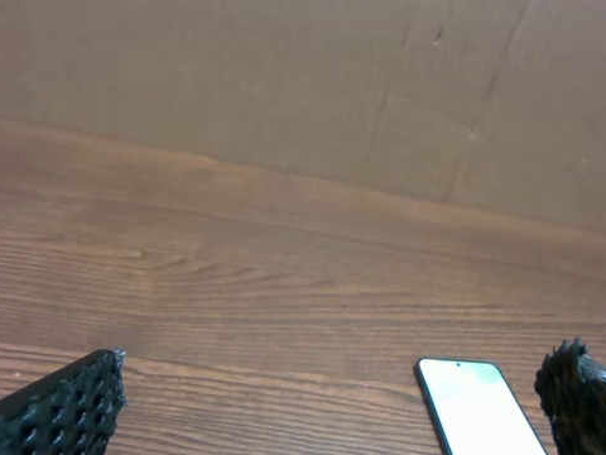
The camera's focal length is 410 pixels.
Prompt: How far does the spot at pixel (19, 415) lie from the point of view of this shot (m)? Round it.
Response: Approximately 0.06 meters.

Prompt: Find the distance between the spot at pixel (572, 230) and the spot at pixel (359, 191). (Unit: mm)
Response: Just about 376 millimeters.

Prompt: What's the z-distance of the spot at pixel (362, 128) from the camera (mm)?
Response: 601 millimeters.

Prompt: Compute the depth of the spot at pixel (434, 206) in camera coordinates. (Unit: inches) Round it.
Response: 25 inches or so.

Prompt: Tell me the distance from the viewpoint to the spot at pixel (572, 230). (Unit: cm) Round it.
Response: Its depth is about 67 centimeters.

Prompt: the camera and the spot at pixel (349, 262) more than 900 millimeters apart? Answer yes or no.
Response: No.

